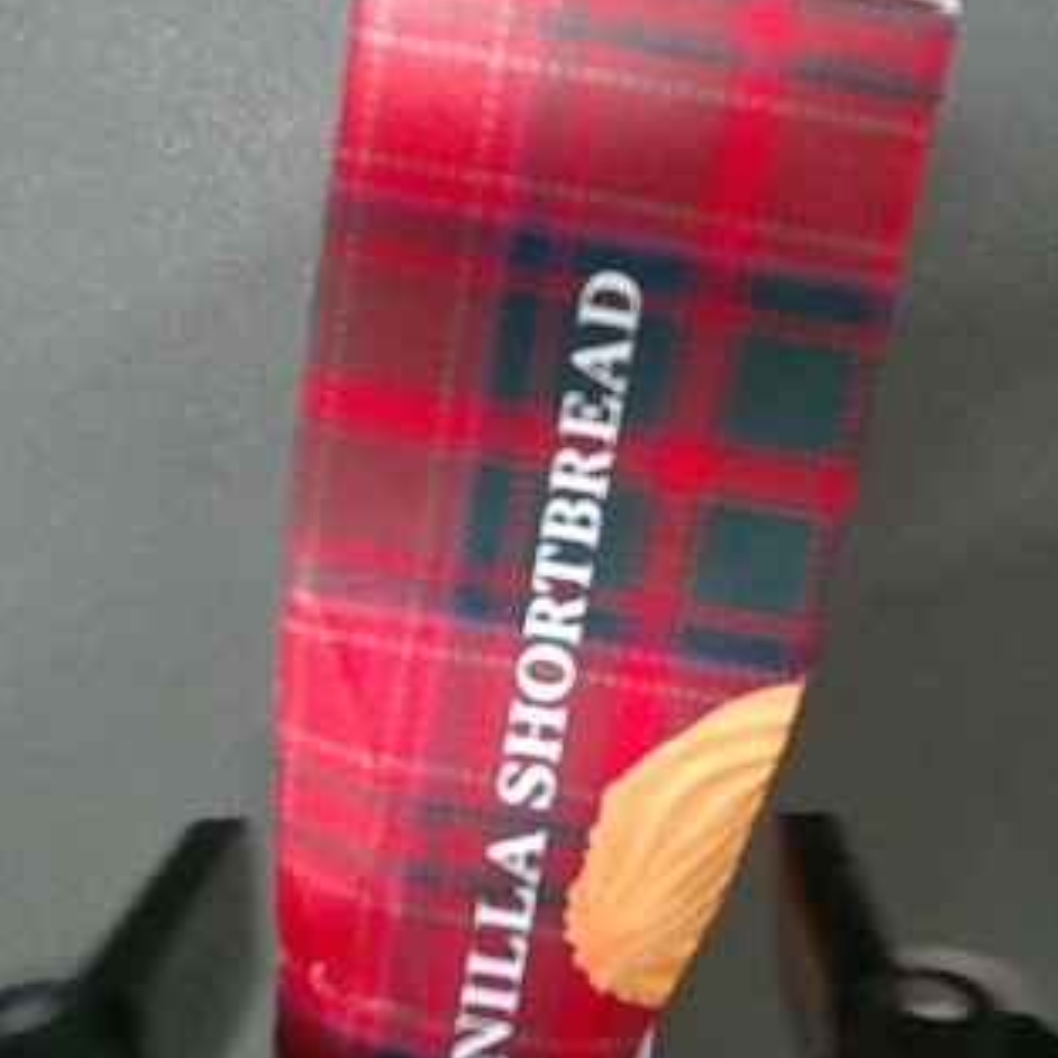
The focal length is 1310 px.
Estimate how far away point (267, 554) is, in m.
0.20
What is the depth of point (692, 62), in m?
0.09
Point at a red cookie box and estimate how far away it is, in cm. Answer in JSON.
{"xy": [598, 587], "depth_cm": 9.7}
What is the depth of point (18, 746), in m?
0.21
